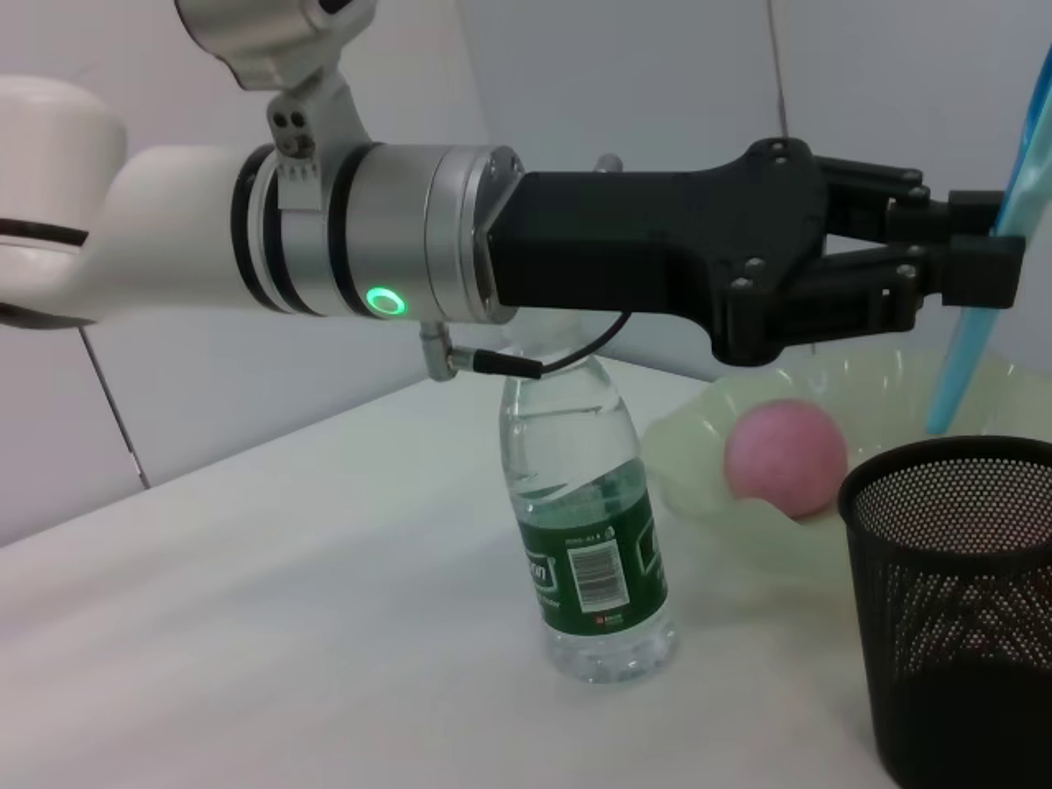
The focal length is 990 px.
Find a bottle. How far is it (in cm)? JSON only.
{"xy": [584, 533], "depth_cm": 41.5}
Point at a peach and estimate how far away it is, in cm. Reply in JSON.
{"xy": [788, 459], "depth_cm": 51.5}
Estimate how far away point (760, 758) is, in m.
0.382
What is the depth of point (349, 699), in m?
0.480
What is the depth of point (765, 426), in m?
0.528
